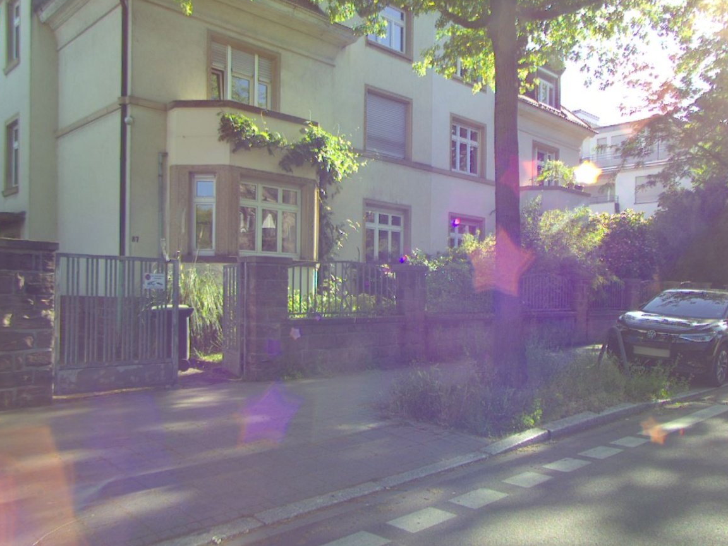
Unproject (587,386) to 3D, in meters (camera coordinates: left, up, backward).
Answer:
(-2.93, -1.44, -8.35)

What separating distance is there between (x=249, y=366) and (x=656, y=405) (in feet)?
18.9

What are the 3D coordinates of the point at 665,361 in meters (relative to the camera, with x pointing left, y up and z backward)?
(-4.64, -1.32, -9.85)

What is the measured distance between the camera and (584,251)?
21.6 metres

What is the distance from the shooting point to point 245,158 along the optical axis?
13538 mm

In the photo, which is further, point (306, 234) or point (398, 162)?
point (398, 162)

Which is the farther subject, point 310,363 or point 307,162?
point 307,162

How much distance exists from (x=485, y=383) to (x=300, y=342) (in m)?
2.93

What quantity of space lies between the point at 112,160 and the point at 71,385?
7435 mm

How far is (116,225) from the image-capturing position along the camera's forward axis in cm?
1335

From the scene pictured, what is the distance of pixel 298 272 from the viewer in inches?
575

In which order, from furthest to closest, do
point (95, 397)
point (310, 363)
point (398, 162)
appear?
point (398, 162)
point (310, 363)
point (95, 397)

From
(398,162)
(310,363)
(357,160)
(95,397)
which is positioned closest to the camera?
(95,397)

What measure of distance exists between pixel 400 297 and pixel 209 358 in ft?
11.8

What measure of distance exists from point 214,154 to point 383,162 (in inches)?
255

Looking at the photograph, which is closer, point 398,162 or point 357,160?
point 357,160

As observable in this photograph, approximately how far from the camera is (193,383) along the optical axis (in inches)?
341

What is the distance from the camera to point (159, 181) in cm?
1344

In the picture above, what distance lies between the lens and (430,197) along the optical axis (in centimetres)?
2004

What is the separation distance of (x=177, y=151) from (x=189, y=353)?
15.4ft

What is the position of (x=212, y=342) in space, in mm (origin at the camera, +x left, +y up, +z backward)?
(2896, -1279, -11838)

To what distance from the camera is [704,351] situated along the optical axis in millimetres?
10644

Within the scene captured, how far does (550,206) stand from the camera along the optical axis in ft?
76.8
